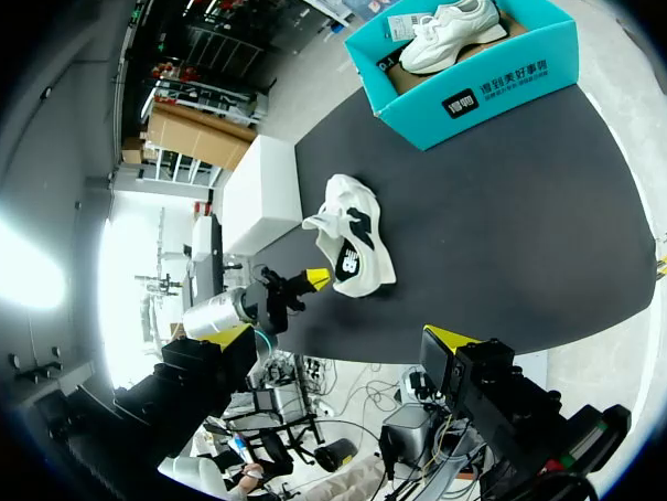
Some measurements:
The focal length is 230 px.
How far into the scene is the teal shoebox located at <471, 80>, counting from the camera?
The depth is 8.8 inches.
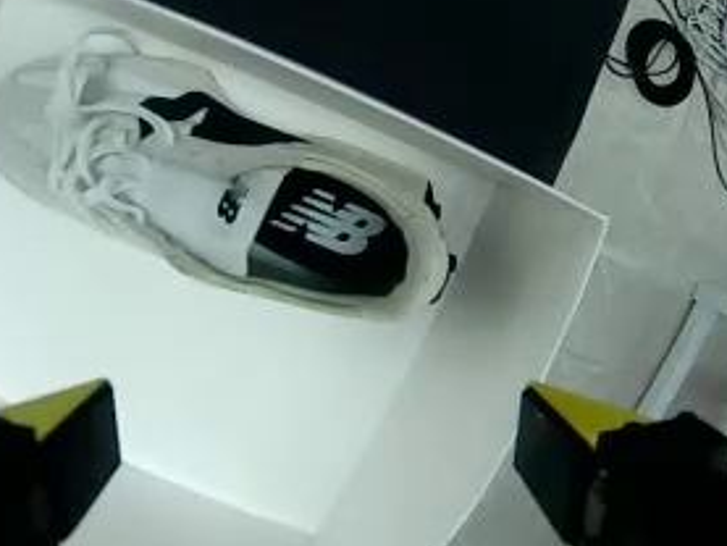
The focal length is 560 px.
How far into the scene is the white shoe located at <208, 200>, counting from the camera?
The depth is 9.4 inches.
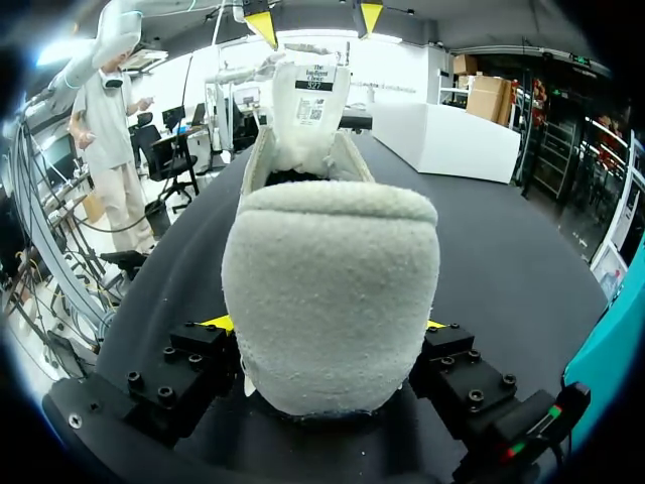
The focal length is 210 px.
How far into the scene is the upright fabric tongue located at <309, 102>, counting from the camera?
The depth is 5.0 inches.
